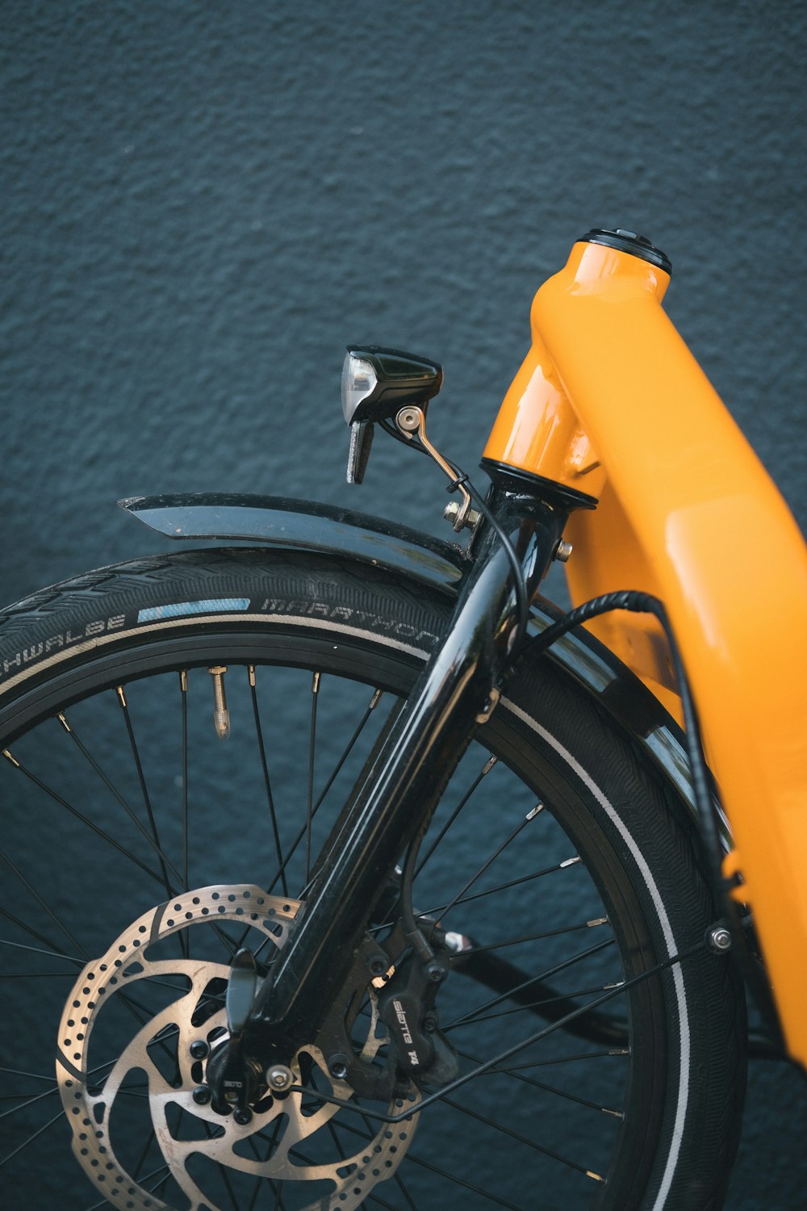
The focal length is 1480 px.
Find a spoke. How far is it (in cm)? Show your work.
Location: (184, 806)
Endpoints: (184, 668), (186, 957)
Span in the image = √((186 − 184)² + (957 − 668)²) = 289 px
Real span ≈ 15.8 cm
Depth = focal length × real span ÷ span in the image = 1480 × 15.8 ÷ 289 = 80.9 cm
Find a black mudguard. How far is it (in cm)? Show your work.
Location: (424, 571)
Endpoints: (128, 498), (680, 731)
Span in the image = √((680 − 128)² + (731 − 498)²) = 599 px
Real span ≈ 29.9 cm
Depth = focal length × real span ÷ span in the image = 1480 × 29.9 ÷ 599 = 73.9 cm
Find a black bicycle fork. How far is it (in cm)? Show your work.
Location: (397, 803)
Endpoints: (242, 1108), (537, 503)
Span in the image = √((537 − 242)² + (1108 − 503)²) = 673 px
Real span ≈ 32.4 cm
Depth = focal length × real span ÷ span in the image = 1480 × 32.4 ÷ 673 = 71.3 cm
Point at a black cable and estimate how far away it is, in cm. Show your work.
Location: (503, 542)
Endpoints: (455, 464), (525, 634)
Span in the image = √((525 − 455)² + (634 − 464)²) = 184 px
Real span ≈ 8.7 cm
Depth = focal length × real span ÷ span in the image = 1480 × 8.7 ÷ 184 = 70.0 cm
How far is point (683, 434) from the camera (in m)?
0.643
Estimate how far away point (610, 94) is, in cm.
107.7
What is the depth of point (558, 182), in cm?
108.9
